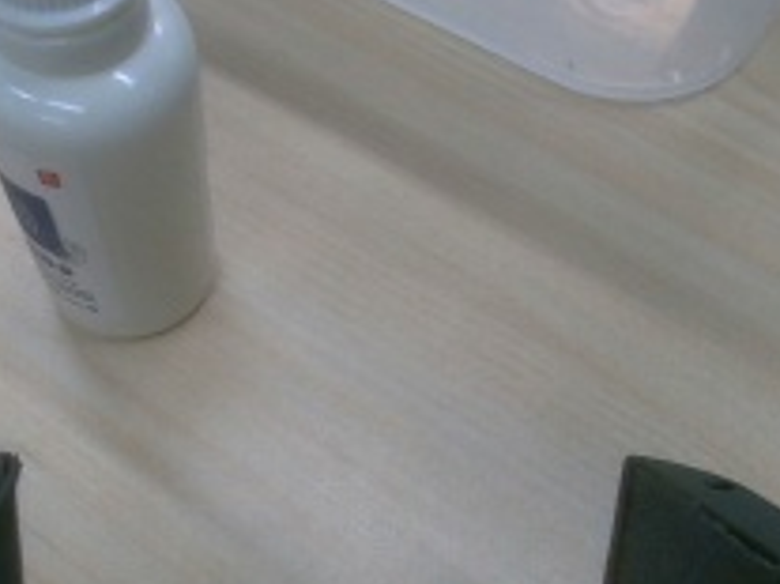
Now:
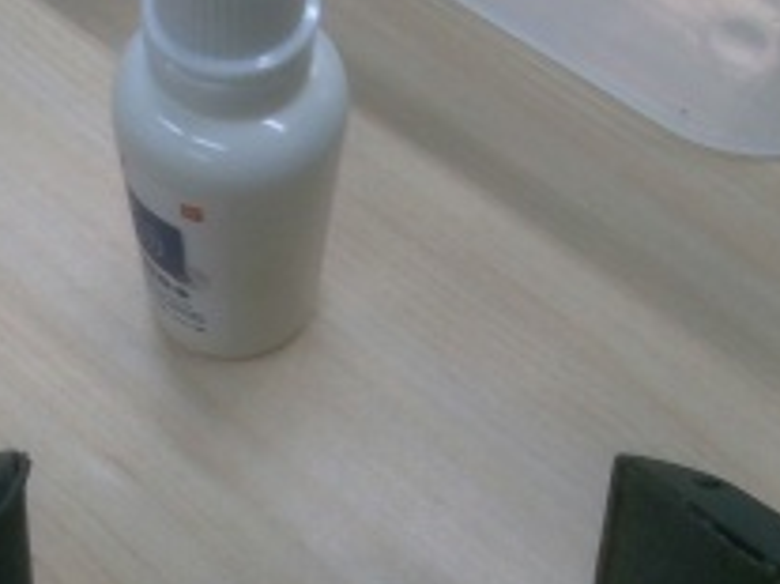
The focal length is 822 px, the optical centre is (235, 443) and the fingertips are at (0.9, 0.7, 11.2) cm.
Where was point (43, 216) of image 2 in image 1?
out of view
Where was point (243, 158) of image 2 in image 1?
[99, 117]
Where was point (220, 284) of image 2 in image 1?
[98, 255]
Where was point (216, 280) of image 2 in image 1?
[93, 252]
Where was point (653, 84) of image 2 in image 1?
[536, 39]
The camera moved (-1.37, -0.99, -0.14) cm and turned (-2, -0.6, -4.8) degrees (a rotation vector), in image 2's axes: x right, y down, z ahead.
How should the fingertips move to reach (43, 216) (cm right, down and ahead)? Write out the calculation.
In image 1: out of view, so can't triangulate
Depth ≈ 15.6 cm
Right of the camera = (x - centre x) × depth / focal length = (43 - 235) × 15.6 / 822 = -3.6 cm
Down from the camera = (y - centre y) × depth / focal length = (216 - 443) × 15.6 / 822 = -4.3 cm
From the fingertips = (right, down, depth) - fingertips = (-3.6, -4.3, 15.6) - (0.9, 0.7, 11.2) = (-4.5, -5.0, 4.4) cm
Between the fingers? no
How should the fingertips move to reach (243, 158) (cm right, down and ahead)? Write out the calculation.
In image 1: (99, 117)
Lens distortion: small
Without the rotation = (99, 117) rotated by (2, 0.6, 4.8) degrees = (135, 74)
Shift in x = 135 - 243 = -108 px
Pixels from centre = 135 - 235 = -100 px
Depth = (focal length × move right - pixels from centre × move ahead) / shift = (822 × (-1.37) - (-100) × (-0.14)) / (-108) = (-1126.14 - 14) / (-108) = -1140.14 / (-108) = 10.6 cm
Right of the camera = (x - centre x) × depth / focal length = (243 - 235) × 10.6 / 822 = 0.1 cm
Down from the camera = (y - centre y) × depth / focal length = (158 - 443) × 10.6 / 822 = -3.7 cm
From the fingertips = (right, down, depth) - fingertips = (0.1, -3.7, 10.6) - (0.9, 0.7, 11.2) = (-0.8, -4.4, -0.6) cm
Between the fingers? no
